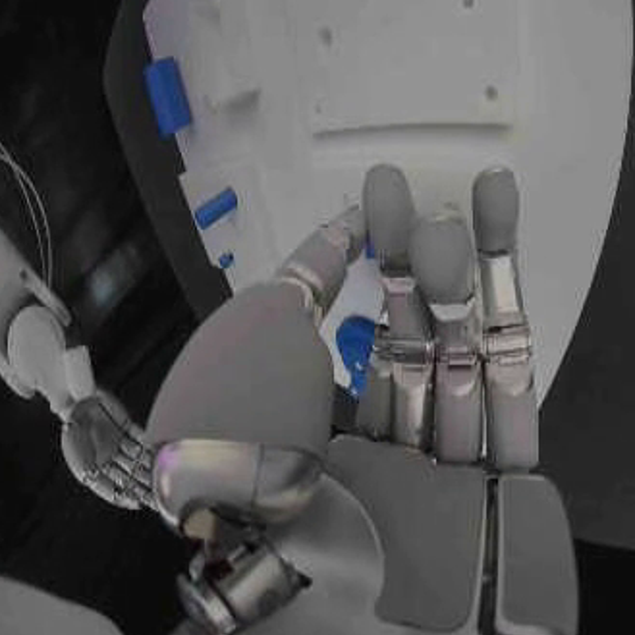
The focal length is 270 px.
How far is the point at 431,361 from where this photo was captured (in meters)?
0.095

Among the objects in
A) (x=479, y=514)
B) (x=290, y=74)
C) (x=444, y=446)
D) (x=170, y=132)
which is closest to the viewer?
(x=479, y=514)

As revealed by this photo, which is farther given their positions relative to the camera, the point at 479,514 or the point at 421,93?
the point at 421,93

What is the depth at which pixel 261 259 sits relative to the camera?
23.8 cm

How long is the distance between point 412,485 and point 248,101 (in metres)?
0.197

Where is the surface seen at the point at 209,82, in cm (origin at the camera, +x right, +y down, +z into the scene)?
(-7.7, -12.4, 14.1)

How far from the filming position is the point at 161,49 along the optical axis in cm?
17.5

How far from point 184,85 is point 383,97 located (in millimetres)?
199

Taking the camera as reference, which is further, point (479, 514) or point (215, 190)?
point (215, 190)

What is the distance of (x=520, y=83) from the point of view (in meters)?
0.065

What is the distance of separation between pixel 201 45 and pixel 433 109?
0.169 metres

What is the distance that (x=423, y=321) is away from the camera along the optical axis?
0.314 feet

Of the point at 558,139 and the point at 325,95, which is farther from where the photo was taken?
the point at 325,95

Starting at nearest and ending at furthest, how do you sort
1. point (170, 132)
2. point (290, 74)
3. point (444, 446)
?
point (444, 446), point (290, 74), point (170, 132)

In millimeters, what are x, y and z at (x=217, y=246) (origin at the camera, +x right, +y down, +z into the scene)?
(-116, -64, 287)

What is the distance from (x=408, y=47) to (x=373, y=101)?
27 millimetres

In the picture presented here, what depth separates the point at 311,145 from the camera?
0.145 metres

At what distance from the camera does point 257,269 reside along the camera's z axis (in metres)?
0.250

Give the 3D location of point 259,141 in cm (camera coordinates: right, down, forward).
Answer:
(-4.4, -10.0, 17.0)

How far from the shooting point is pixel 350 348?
0.206 m

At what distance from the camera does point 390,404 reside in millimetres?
104

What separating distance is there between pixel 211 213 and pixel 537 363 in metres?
0.248

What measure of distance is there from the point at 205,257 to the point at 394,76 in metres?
0.351
